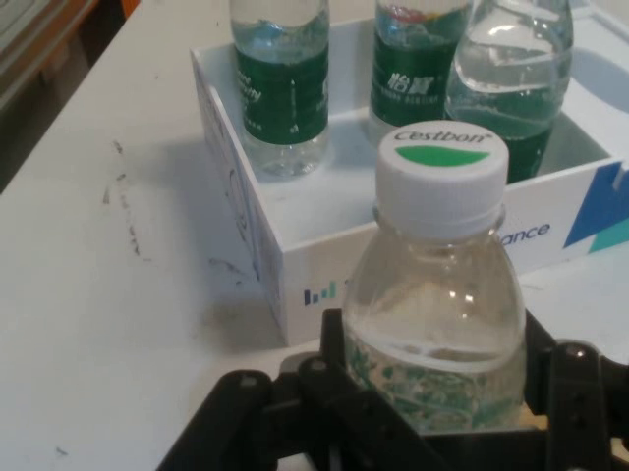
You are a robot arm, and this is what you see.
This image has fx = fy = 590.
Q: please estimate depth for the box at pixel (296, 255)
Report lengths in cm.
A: Close to 27.7 centimeters.
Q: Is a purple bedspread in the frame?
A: No.
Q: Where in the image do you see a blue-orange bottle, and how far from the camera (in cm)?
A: I'd need a view that shows the blue-orange bottle, and this one doesn't.
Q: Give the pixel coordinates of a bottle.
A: (437, 295)
